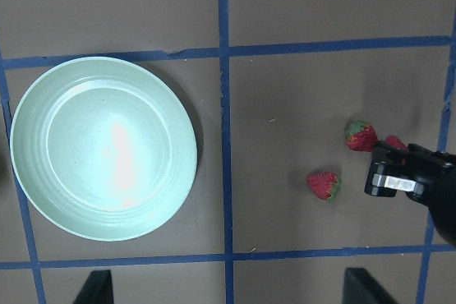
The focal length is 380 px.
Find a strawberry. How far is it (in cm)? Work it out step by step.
Position in the image: (325, 184)
Edges: (309, 186), (340, 186)
Size in the image = 340 - 309 = 31 px
Actual size ~ 3.3 cm
Depth = focal length * actual size / size in the image = 380 * 3.3 / 31 = 40.5 cm
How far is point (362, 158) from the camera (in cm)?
43.1
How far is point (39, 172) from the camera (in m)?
0.42
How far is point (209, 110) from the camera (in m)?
0.42
